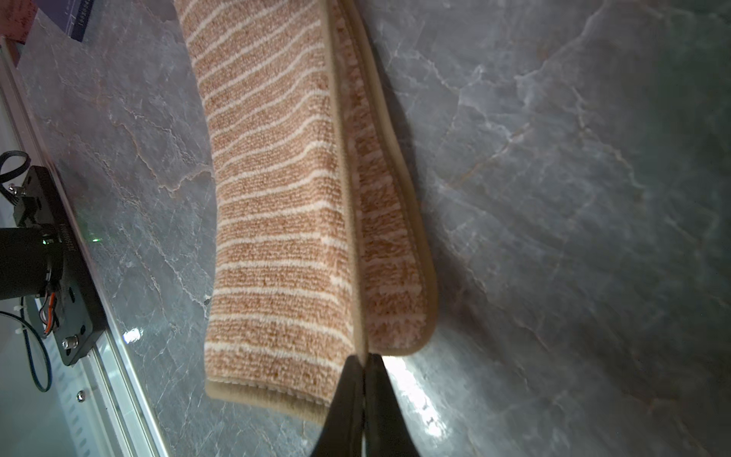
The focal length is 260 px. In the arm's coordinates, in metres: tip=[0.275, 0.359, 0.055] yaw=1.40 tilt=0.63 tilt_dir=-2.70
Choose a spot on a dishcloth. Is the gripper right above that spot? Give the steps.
Dishcloth: at (276, 222)
Spot straight below the gripper: (384, 344)
Gap right in the image ≈ -0.070 m
Gap up in the image ≈ 0.055 m
Image right, in the arm's axes = (cos(yaw), sin(yaw)) = (cos(1.40), sin(1.40)) = (0.170, 0.985)
Image up, in the arm's axes = (-sin(yaw), cos(yaw)) = (-0.985, 0.170)
Move = gap right · image right + gap up · image up = -0.070 · (0.170, 0.985) + 0.055 · (-0.985, 0.170) = (-0.066, -0.060) m
Target = tip + move = (0.275, 0.359) + (-0.066, -0.060) = (0.209, 0.299) m
Distance to move = √((-0.066)² + (-0.060)²) = 0.089 m
Lined up (within 0.02 m)? 0.089 ≥ 0.02, so no
